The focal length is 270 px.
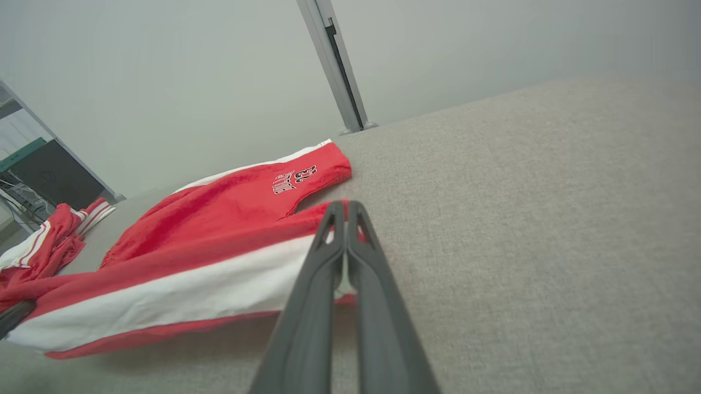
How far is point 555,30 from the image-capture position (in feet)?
1.701

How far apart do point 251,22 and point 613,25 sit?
74.5 centimetres

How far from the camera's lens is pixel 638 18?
0.479m

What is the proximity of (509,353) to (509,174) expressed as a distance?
14.9 cm

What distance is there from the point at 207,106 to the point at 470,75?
672 millimetres

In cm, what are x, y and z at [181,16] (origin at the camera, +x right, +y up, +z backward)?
(-37.4, 39.7, -58.2)

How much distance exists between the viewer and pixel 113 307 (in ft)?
0.505

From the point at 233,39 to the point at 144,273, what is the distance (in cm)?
61.8

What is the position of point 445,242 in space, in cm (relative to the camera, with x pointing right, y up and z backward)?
(7.5, -3.8, -20.3)

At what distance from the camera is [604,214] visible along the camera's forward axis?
0.179 m

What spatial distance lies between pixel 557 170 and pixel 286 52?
0.588 m

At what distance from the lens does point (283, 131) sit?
74.4 cm

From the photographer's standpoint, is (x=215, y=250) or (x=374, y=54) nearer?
(x=215, y=250)

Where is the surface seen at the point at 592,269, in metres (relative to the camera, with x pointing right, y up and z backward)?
(0.150, -0.047, -0.158)

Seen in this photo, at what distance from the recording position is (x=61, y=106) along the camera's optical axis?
0.775 m

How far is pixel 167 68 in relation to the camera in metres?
0.664

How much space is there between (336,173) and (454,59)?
18.16 inches

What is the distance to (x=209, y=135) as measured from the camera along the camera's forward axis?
0.782 metres

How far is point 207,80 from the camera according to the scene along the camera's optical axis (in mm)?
671

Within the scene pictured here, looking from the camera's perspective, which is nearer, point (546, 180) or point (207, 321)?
point (207, 321)

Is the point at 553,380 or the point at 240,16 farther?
the point at 240,16

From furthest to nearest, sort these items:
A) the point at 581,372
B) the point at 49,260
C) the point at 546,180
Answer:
the point at 49,260
the point at 546,180
the point at 581,372

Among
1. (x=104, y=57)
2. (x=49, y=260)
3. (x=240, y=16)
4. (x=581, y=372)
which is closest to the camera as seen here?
(x=581, y=372)
